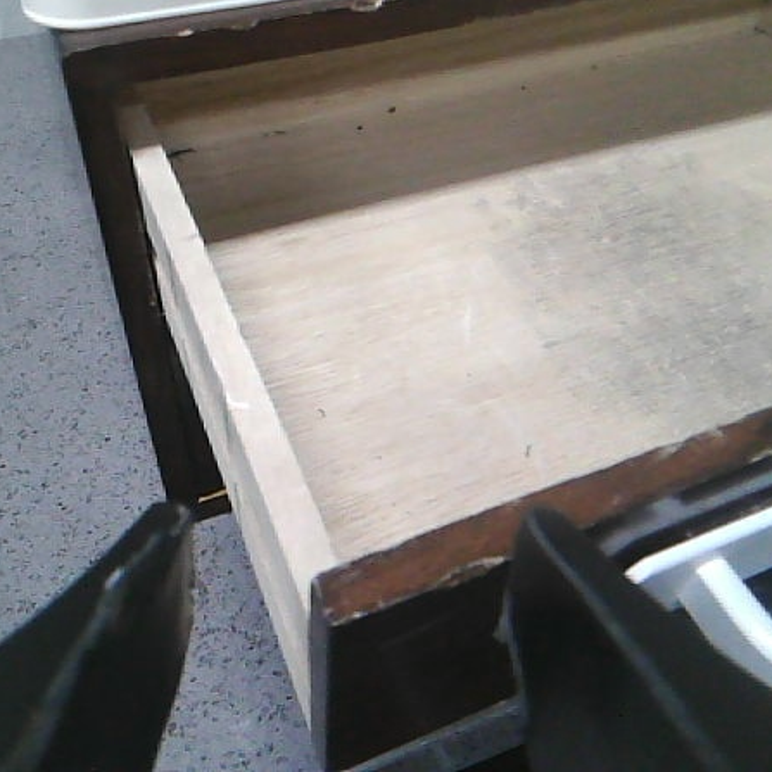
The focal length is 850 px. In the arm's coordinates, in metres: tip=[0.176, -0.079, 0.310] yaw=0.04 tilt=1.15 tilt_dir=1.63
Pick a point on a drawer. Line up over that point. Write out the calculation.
Drawer: pixel (570, 258)
Where the gripper would land: (353, 664)
Offset right in the picture ≈ 0.078 m
Offset up in the picture ≈ 0.177 m
Picture right, in the arm's axes = (cos(yaw), sin(yaw)) = (cos(0.04), sin(0.04)) = (0.999, 0.040)
Picture up, in the arm's axes = (-sin(yaw), cos(yaw)) = (-0.040, 0.999)
Move = offset right × picture right + offset up × picture up = 0.078 × (0.999, 0.040) + 0.177 × (-0.040, 0.999) = (0.071, 0.180) m
Goal = tip + move = (0.176, -0.079) + (0.071, 0.180) = (0.247, 0.101) m
Distance to move = √(0.071² + 0.180²) = 0.193 m
Already lined up (within 0.02 m)? 0.193 ≥ 0.02, so no
